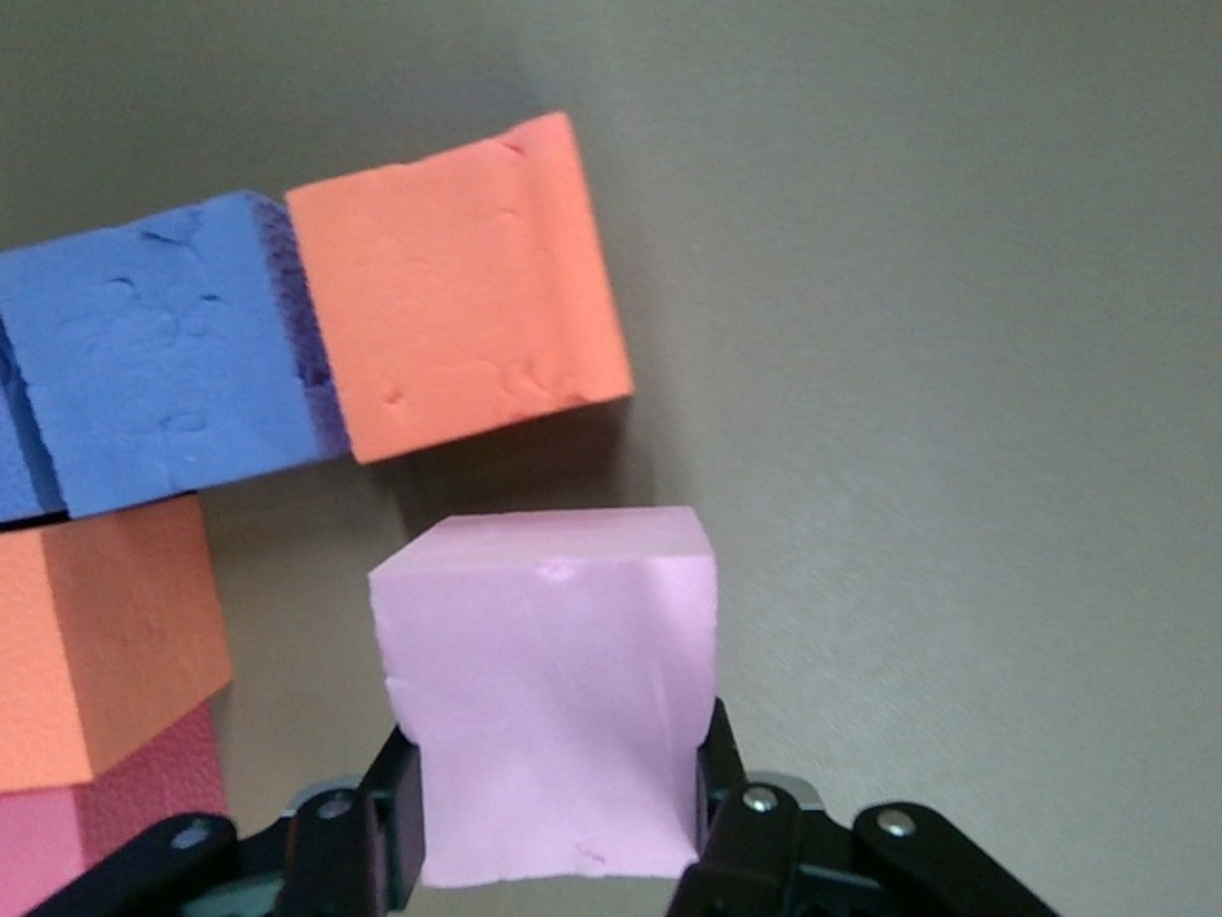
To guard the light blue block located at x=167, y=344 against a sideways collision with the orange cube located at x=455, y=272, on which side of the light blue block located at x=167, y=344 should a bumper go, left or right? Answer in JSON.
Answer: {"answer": "right"}
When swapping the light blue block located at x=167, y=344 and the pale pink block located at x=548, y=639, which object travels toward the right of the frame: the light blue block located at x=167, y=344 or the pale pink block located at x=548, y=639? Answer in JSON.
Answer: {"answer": "the light blue block"}
